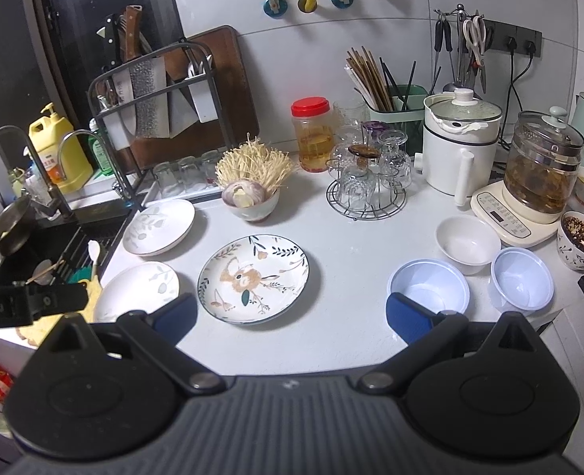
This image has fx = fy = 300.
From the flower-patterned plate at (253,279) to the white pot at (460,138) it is 45.9 cm.
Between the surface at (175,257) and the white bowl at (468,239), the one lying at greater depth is the surface at (175,257).
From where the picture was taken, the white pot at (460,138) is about 46.7 cm away.
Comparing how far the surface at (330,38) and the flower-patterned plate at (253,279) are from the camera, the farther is the surface at (330,38).
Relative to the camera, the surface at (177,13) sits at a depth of 51.8 cm.
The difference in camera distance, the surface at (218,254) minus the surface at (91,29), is -8.8 cm.
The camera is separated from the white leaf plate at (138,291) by 50.1 cm.
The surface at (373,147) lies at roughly 51.6 cm from the camera.
